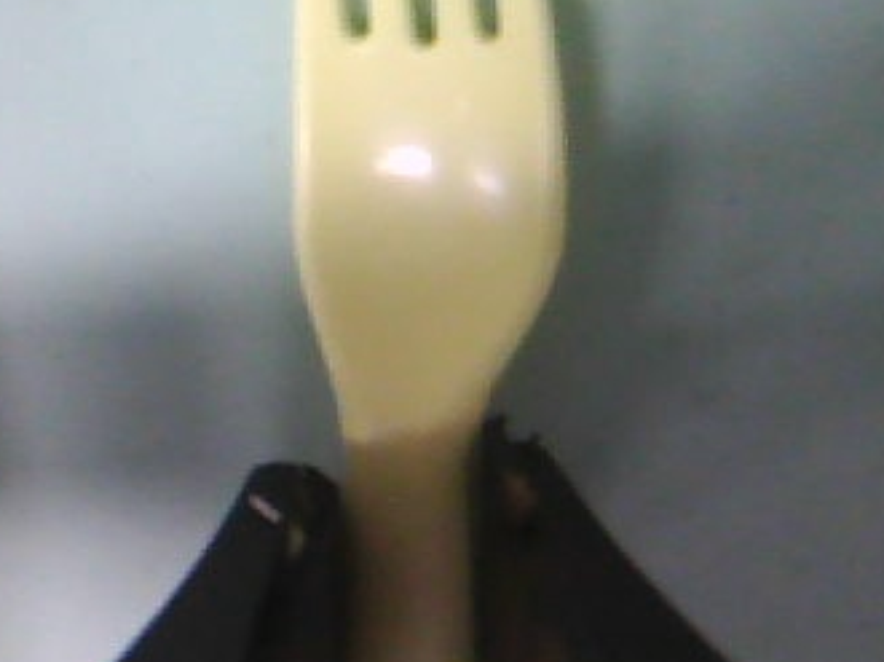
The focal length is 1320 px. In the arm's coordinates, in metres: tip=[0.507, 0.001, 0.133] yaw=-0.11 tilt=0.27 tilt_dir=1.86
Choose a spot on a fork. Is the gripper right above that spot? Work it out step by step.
Fork: pixel (427, 129)
Going straight down, the gripper lands at: (414, 561)
Offset right in the image ≈ 0.002 m
Offset up in the image ≈ 0.037 m
Image right, in the arm's axes = (cos(yaw), sin(yaw)) = (cos(-0.11), sin(-0.11)) = (0.994, -0.110)
Image up, in the arm's axes = (-sin(yaw), cos(yaw)) = (0.110, 0.994)
Move = offset right × image right + offset up × image up = 0.002 × (0.994, -0.110) + 0.037 × (0.110, 0.994) = (0.006, 0.037) m
New position = tip + move = (0.507, 0.001) + (0.006, 0.037) = (0.513, 0.038) m
Length of the move = √(0.006² + 0.037²) = 0.037 m
Lined up (within 0.02 m)? 0.037 ≥ 0.02, so no
